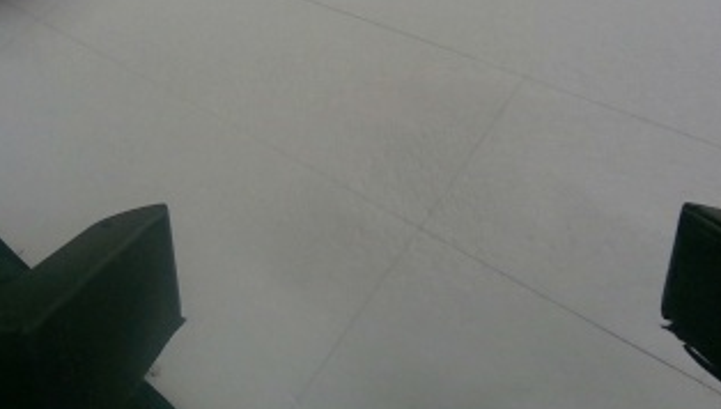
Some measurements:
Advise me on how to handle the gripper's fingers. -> Keep your hands clear while they move.
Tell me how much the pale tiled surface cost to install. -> Can't tell from the photo.
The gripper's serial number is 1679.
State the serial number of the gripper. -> 1679
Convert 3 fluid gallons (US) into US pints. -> Three US gallons equal 24 US pints.
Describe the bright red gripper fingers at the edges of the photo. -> The gripper fingers are not bright red but dark, nearly black.
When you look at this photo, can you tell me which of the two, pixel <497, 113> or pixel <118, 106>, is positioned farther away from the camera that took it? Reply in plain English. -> Pixel <118, 106>, by depth.
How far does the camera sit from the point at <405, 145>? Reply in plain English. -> 228 millimeters from the camera.
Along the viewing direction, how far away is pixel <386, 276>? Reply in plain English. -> Its depth is about 199 millimeters.
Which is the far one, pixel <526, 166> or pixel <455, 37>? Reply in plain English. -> It would be pixel <455, 37>.
